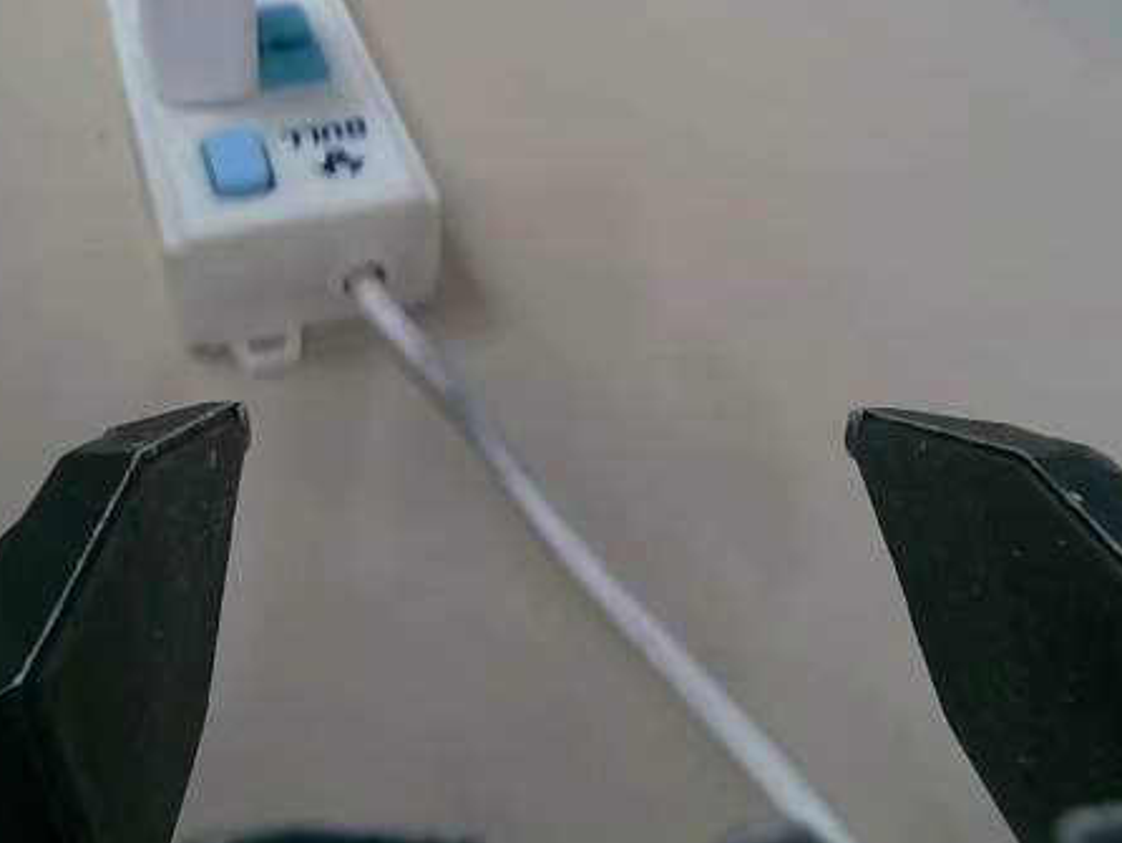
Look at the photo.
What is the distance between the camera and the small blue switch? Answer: Approximately 8in.
